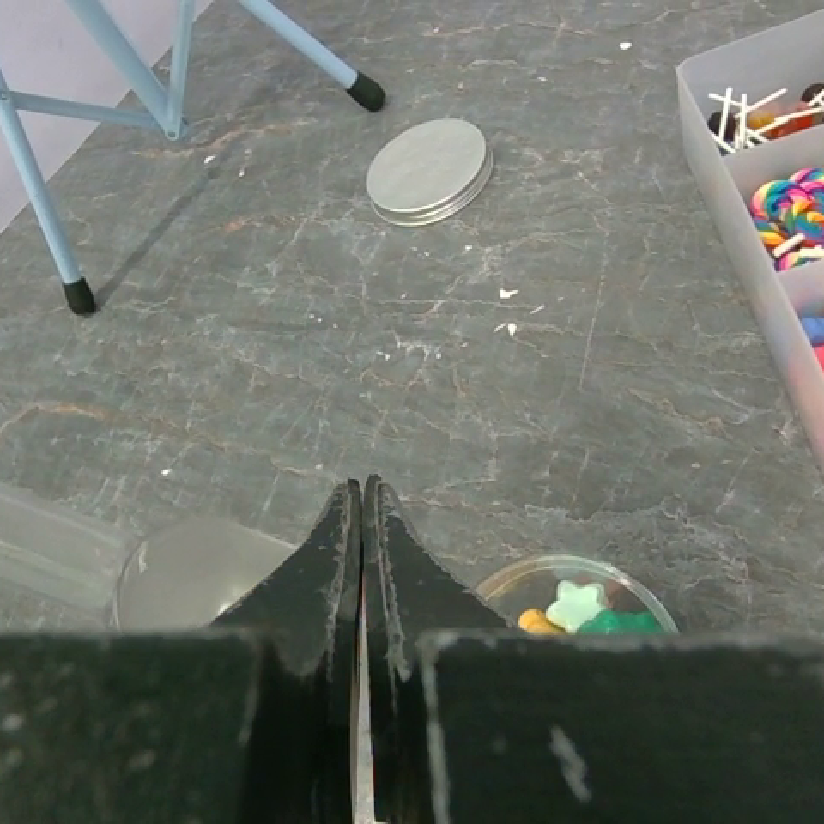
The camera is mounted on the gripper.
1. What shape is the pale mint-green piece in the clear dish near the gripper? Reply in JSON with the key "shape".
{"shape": "star"}
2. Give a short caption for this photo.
Gripper above candy-like pieces and lids
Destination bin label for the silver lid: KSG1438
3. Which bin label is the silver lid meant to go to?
KSG1438
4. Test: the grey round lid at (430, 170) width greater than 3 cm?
yes
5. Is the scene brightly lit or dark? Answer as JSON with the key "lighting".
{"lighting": "brightly lit"}
